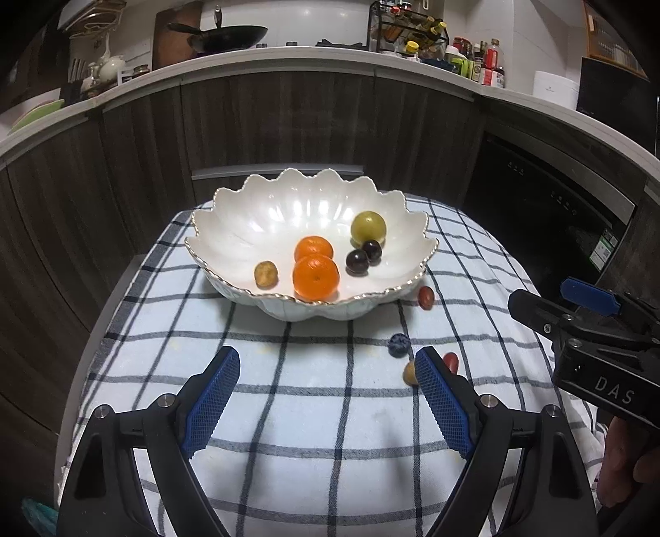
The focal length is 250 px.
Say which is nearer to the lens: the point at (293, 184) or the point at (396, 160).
The point at (293, 184) is nearer.
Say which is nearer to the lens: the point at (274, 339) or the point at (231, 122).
The point at (274, 339) is nearer.
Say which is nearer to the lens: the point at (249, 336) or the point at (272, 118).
The point at (249, 336) is nearer.
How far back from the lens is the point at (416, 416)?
18.0 centimeters or so.
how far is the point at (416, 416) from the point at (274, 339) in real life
Somewhere around 14.6 centimeters.
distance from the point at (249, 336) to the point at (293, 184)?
The distance is about 25.0 centimeters.
